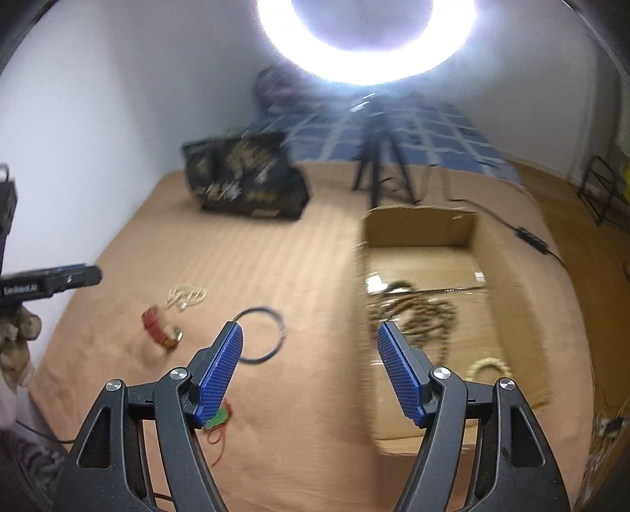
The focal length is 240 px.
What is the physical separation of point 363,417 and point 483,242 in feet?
0.830

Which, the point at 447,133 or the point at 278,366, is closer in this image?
the point at 278,366

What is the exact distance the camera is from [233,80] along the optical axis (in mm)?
782

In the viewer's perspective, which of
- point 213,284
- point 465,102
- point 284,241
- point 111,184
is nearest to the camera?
point 213,284

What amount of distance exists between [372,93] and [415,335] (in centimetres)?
30.4

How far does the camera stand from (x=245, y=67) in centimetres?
82.4

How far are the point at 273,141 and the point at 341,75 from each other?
139 mm

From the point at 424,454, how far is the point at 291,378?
20.6cm

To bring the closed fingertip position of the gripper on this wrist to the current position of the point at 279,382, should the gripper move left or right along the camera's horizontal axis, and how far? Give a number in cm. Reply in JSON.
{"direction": "left", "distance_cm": 3.2}

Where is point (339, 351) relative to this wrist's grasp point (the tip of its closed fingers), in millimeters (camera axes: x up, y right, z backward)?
(-57, 30, -112)

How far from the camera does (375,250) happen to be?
1.052 feet

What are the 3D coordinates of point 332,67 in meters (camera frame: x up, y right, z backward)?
(0.252, 0.029, -0.238)

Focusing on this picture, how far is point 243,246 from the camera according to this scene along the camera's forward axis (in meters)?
0.375

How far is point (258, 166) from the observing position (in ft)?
1.171

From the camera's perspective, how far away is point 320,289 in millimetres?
300

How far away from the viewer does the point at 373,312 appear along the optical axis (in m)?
0.257

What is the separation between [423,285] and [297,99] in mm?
1025

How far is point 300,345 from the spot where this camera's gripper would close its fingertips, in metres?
0.135

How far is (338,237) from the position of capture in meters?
0.358

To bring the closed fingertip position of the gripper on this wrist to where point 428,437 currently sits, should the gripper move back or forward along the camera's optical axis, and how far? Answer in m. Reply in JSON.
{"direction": "back", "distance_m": 0.083}

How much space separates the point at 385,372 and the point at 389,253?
0.526 feet

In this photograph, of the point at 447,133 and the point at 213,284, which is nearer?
the point at 213,284

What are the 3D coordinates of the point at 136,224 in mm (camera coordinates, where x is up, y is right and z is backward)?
(93, -437, -490)

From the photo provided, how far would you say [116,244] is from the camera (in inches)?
17.68

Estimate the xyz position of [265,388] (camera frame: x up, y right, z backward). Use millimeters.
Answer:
(-130, -45, -223)

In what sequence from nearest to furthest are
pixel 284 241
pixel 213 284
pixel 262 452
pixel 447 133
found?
pixel 262 452
pixel 213 284
pixel 284 241
pixel 447 133
